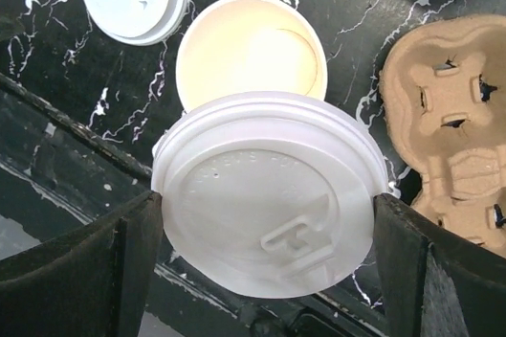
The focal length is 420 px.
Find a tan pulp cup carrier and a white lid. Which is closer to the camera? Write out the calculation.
Tan pulp cup carrier: at (464, 80), depth ≈ 31.8 cm
White lid: at (269, 167), depth ≈ 13.7 cm
Compare the depths: 13.7 < 31.8
Answer: white lid
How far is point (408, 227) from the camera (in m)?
0.108
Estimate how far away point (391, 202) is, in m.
0.133
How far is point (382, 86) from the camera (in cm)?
28.8
